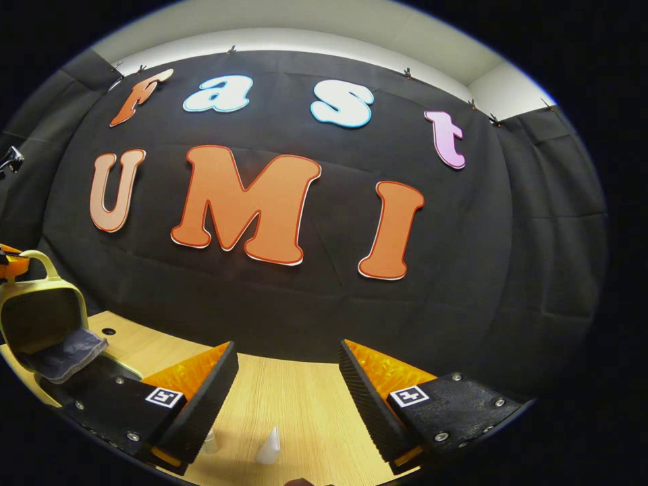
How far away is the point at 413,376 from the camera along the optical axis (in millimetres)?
84

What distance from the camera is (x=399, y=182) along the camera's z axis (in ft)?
1.863

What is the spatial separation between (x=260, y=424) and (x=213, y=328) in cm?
33.9

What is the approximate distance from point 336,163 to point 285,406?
0.698m

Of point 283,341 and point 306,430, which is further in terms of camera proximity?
point 283,341

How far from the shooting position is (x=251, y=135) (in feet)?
1.611

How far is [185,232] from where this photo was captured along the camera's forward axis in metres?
0.477

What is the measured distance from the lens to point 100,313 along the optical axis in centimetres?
46.3

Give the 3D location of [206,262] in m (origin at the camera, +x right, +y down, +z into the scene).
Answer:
(-0.289, 0.052, 0.499)

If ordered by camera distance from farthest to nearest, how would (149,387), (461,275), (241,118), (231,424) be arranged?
1. (461,275)
2. (241,118)
3. (231,424)
4. (149,387)

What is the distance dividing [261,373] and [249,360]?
7.1cm

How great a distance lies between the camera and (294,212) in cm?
51.2

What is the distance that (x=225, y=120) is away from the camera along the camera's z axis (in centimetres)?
47.7

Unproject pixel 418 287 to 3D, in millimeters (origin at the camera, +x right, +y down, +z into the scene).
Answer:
(285, 140, 612)

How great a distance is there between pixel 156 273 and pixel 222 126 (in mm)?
494

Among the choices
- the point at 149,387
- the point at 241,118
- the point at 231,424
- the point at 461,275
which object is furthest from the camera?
the point at 461,275

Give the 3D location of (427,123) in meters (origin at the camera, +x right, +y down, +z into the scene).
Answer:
(0.358, -0.443, 0.574)

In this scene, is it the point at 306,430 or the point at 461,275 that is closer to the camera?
the point at 306,430

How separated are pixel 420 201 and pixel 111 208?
3.003ft

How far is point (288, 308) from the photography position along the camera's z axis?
54.7 centimetres

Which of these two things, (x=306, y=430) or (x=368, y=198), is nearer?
(x=306, y=430)

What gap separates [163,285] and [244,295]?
245mm

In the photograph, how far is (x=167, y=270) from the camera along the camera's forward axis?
1.601 feet
